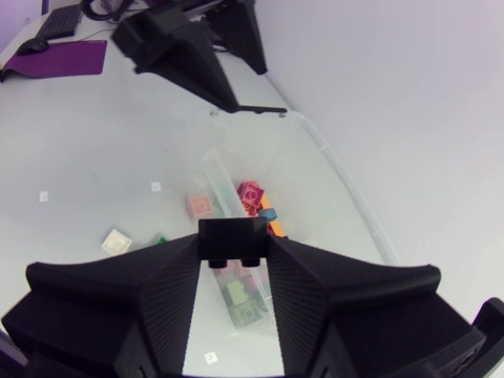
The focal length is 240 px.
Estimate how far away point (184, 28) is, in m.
0.129
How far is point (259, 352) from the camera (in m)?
0.276
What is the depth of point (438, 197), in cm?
37.6
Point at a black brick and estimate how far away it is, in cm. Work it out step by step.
Location: (230, 236)
Edges: (233, 217), (235, 259)
Size in pixels = sqrt((235 - 233)^2 + (259 - 217)^2) = 42 px
Real size ≈ 1.8 cm
Distance from the camera = focal length * real size / size in pixels = 240 * 1.8 / 42 = 10.3 cm
